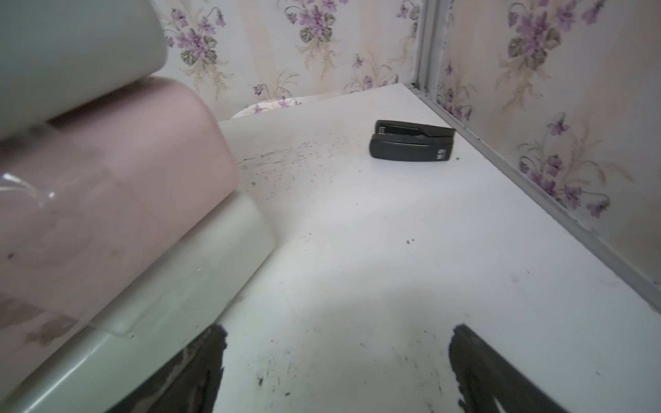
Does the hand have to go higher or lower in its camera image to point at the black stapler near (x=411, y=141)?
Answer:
up
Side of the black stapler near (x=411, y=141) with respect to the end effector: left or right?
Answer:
right
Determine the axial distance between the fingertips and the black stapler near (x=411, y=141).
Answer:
228 mm
